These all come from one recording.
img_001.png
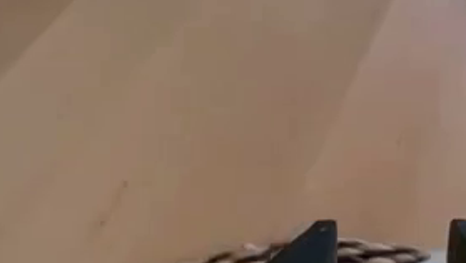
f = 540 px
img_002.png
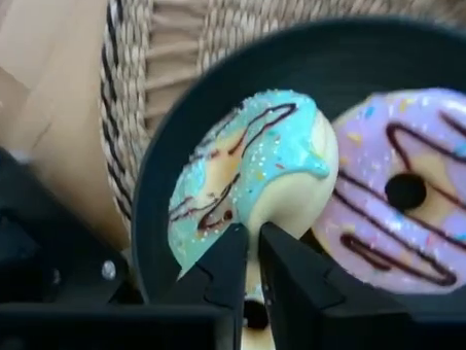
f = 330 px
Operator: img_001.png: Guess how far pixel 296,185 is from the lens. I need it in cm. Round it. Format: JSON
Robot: {"result_cm": 25}
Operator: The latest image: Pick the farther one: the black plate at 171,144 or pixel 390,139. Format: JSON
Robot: {"result": "black plate at 171,144"}
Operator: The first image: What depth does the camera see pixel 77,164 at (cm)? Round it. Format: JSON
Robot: {"result_cm": 24}
